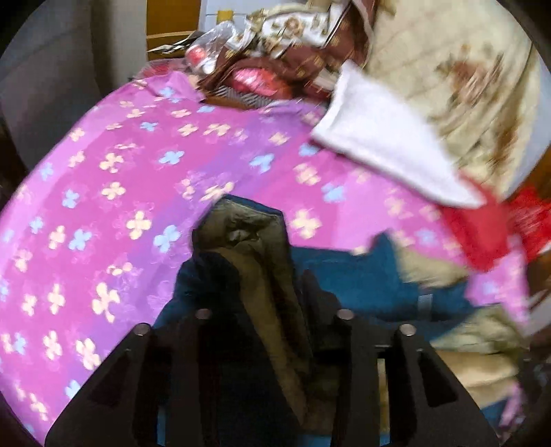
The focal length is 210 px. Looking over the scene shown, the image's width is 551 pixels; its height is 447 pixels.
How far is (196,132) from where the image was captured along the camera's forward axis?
34.9 cm

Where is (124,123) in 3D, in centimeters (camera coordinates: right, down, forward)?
(-30.8, -21.1, 32.5)

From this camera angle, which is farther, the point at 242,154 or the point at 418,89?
the point at 418,89

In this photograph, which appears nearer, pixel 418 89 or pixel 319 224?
pixel 319 224

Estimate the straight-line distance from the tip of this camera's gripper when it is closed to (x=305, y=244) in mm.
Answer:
136

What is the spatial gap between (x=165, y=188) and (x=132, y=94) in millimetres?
381

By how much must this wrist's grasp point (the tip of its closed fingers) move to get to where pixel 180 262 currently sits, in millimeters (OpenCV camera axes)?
(-101, 6, 85)

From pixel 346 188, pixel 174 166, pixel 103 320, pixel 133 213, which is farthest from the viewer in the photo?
pixel 346 188

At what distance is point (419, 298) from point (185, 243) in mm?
293

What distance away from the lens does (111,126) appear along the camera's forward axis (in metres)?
0.310

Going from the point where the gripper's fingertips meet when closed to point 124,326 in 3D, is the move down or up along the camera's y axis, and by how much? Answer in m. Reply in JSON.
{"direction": "down", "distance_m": 0.071}

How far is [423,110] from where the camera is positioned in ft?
1.619

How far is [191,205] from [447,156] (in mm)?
561

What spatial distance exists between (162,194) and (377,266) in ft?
0.957

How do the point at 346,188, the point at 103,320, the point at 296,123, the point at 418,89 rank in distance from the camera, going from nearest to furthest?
1. the point at 103,320
2. the point at 346,188
3. the point at 296,123
4. the point at 418,89

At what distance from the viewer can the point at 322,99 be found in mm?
501

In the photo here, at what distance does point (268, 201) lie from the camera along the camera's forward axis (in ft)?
0.934

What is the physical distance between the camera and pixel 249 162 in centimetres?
32.0

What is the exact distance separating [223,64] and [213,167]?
0.383 meters

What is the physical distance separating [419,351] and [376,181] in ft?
1.186

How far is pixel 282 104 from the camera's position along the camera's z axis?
18.31 inches

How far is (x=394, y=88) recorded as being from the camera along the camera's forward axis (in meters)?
0.516

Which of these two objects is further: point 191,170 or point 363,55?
point 363,55

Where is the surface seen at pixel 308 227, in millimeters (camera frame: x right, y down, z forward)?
(48, 3, 276)

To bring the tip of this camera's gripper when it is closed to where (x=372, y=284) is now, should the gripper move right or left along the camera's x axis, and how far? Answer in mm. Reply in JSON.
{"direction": "right", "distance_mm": 110}

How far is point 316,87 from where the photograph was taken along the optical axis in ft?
1.582

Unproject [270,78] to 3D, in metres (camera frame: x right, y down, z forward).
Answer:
(-0.006, -0.380, 0.457)
